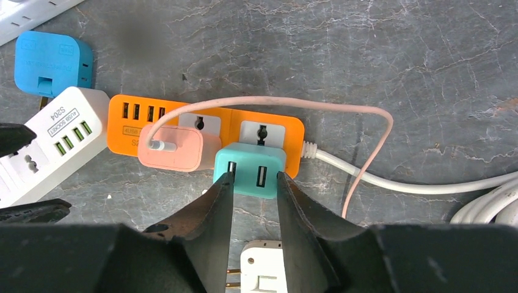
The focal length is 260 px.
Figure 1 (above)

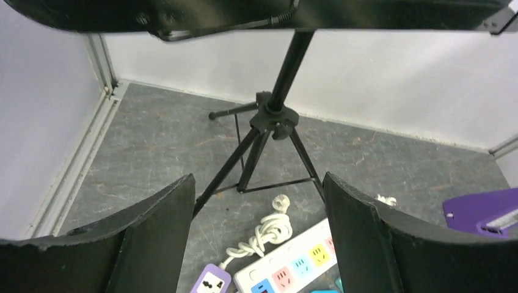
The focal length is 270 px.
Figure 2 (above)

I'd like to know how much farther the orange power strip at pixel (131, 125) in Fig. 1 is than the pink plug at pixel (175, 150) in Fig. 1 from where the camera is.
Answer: 5.1 cm.
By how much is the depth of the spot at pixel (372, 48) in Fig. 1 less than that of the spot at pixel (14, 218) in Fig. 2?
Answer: 21.2 cm.
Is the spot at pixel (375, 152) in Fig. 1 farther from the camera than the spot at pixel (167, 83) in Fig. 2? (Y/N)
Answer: N.
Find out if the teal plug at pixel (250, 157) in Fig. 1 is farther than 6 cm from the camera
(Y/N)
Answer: Y.
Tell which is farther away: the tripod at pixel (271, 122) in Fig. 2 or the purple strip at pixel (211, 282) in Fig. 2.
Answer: The purple strip.
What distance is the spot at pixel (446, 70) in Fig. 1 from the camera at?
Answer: 20.6 cm.
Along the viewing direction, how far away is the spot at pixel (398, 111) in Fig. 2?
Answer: 74.2 cm.
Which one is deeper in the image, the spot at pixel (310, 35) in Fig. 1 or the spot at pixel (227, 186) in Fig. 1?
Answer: The spot at pixel (310, 35) in Fig. 1.
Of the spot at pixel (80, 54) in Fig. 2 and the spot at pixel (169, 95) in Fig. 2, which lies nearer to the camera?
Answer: The spot at pixel (80, 54) in Fig. 2.
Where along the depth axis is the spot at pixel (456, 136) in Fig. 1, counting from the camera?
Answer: 20.8 cm.
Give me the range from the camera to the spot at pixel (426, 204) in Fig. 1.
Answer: 21.6 cm.
